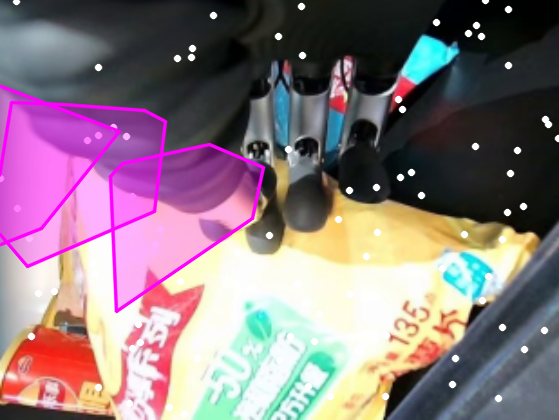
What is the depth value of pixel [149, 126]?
That's 0.051 m.

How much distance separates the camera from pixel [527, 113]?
Estimated at 0.139 m.

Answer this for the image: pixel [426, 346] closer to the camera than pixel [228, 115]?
no

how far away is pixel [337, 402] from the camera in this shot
0.113 m or so.

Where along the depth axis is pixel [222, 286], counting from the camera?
It's 0.123 m away.

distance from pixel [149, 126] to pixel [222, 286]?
Close to 0.085 m.

